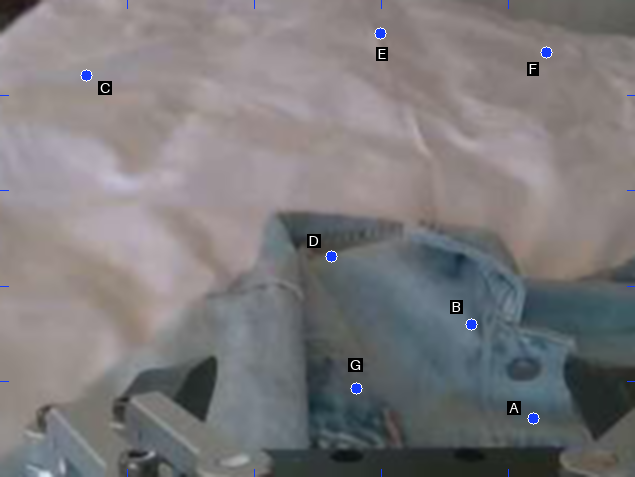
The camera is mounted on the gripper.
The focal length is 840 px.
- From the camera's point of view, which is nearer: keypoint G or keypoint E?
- Keypoint G.
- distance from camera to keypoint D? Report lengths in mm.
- 441 millimetres.
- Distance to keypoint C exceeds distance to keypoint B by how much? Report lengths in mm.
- 388 millimetres.
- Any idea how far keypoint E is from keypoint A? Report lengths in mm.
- 884 millimetres.
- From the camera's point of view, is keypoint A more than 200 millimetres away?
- Yes.
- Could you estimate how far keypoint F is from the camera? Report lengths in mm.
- 1371 millimetres.
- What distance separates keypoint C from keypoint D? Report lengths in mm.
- 476 millimetres.
